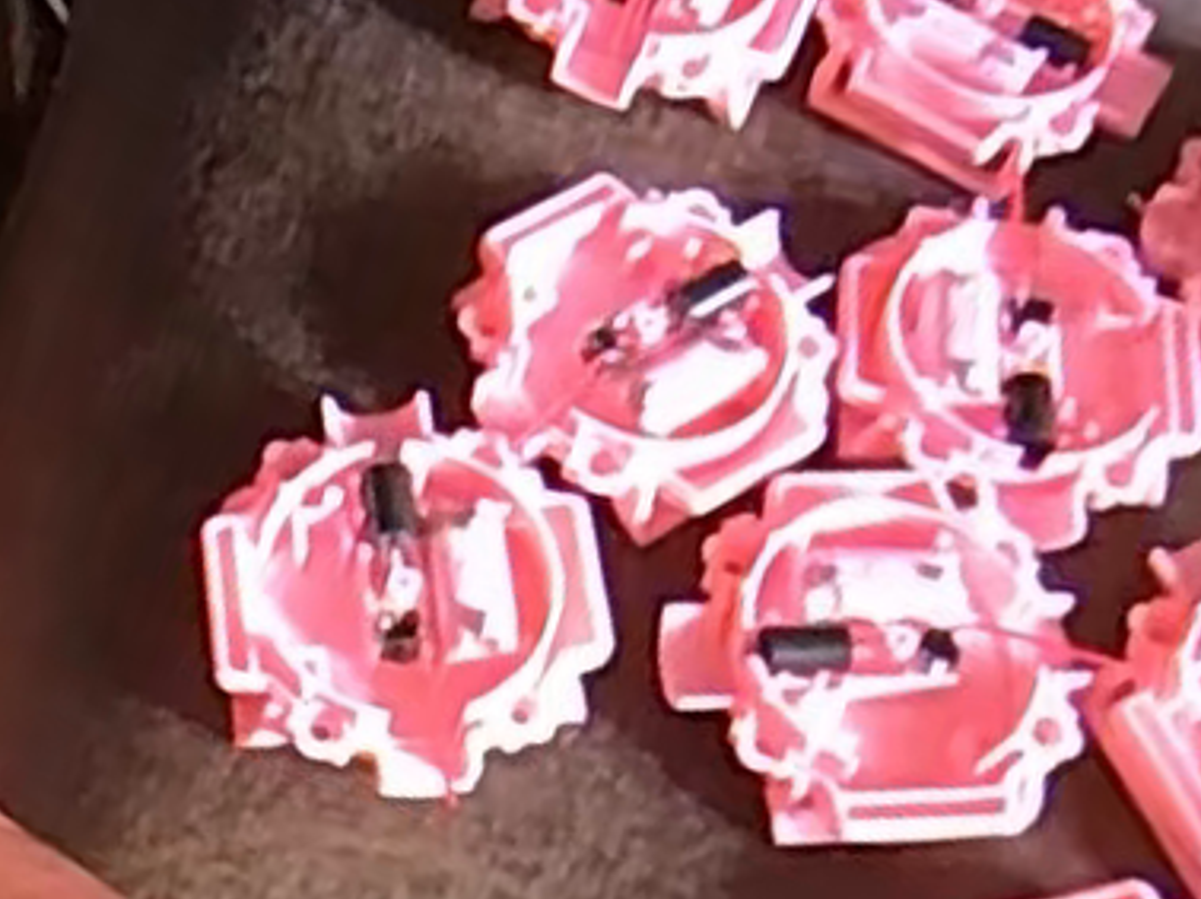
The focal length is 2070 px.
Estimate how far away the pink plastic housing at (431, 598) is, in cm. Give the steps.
Edge pixels: (200, 592), (608, 592)
Real size ~ 5.6 cm
Size in pixels = 608 - 200 = 408 px
Depth = focal length * real size / size in pixels = 2070 * 5.6 / 408 = 28.4 cm
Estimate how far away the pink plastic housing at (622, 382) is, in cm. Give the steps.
Edge pixels: (463, 344), (834, 344)
Real size ~ 5.4 cm
Size in pixels = 834 - 463 = 371 px
Depth = focal length * real size / size in pixels = 2070 * 5.4 / 371 = 30.1 cm
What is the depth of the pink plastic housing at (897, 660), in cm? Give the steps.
Edge pixels: (657, 673), (1086, 673)
Real size ~ 5.9 cm
Size in pixels = 1086 - 657 = 429 px
Depth = focal length * real size / size in pixels = 2070 * 5.9 / 429 = 28.5 cm
